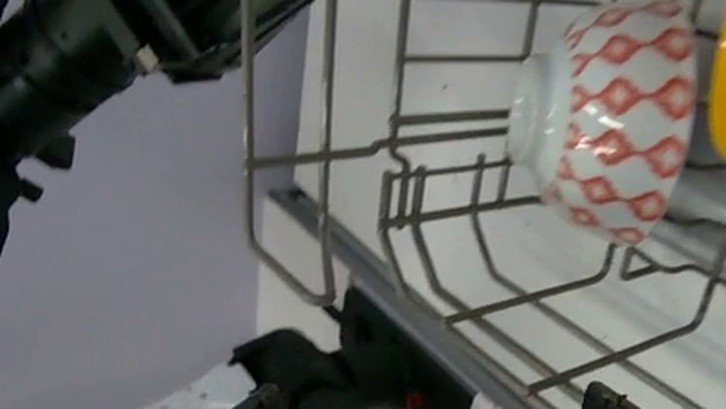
Question: Is a small rightward camera yaw a good way to centre the patterned bowl @ (x=602, y=110)?
Answer: yes

Question: The patterned bowl @ (x=602, y=110) sits toward which compass direction, west or east, if this photo was taken with the camera level and looking north?
Answer: east

